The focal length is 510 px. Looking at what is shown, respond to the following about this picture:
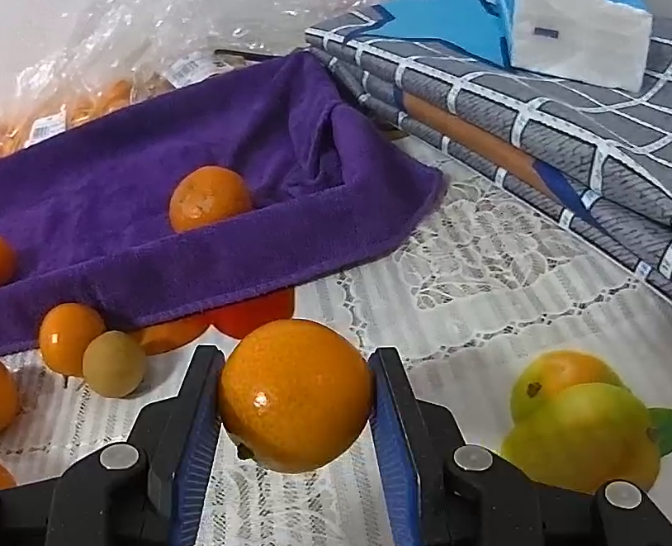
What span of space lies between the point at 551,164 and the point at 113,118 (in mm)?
320

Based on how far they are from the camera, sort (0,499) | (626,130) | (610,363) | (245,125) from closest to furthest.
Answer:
(0,499), (610,363), (626,130), (245,125)

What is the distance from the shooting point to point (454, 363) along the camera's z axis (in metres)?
0.173

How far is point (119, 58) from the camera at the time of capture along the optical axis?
43.2 cm

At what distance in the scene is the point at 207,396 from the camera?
9.9cm

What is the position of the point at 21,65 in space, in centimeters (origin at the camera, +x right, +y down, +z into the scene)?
(-34.9, -22.7, 45.3)

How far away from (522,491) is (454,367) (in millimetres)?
99

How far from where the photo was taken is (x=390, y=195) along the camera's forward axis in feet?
0.720

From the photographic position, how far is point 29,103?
439mm

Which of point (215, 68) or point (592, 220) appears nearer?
point (592, 220)

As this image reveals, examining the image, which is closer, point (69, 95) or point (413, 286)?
point (413, 286)

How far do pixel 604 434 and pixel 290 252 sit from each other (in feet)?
0.457

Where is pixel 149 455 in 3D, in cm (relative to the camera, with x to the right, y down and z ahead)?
(-3.1, 3.2, 7.9)

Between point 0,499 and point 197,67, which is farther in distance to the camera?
point 197,67

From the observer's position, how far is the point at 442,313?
0.192 metres

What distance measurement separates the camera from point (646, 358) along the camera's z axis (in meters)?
0.152

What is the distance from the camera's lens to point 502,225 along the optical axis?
0.220m

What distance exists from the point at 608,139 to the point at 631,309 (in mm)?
66

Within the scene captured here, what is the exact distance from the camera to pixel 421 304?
0.197 meters

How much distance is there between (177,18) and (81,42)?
11.4 cm

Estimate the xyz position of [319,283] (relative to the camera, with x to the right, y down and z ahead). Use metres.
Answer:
(-0.007, 0.005, 0.220)

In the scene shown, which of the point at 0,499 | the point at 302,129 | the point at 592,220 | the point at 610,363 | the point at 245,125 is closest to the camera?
the point at 0,499

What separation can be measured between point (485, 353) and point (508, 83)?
0.129 metres
